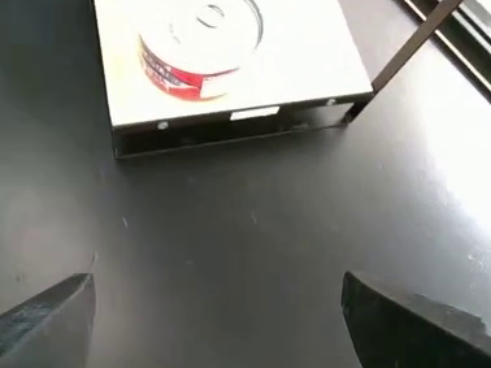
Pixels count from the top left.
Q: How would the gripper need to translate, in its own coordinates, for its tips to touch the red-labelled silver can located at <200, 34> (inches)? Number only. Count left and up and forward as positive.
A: [0.0, 2.8, 8.5]
